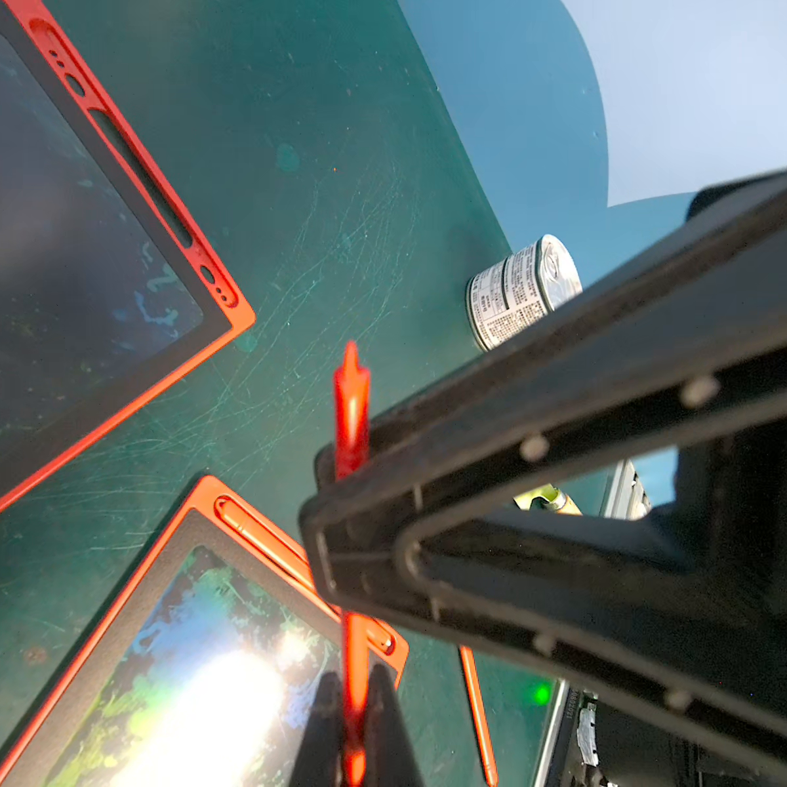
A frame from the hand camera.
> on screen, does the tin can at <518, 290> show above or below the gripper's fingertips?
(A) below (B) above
(B) above
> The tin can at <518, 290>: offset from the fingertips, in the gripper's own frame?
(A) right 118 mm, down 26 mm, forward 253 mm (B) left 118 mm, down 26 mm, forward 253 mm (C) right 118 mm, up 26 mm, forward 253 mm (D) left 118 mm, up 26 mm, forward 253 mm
(C) right 118 mm, up 26 mm, forward 253 mm
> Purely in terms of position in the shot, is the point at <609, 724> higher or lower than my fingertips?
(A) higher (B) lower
(B) lower
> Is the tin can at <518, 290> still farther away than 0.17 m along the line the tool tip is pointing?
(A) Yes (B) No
(A) Yes
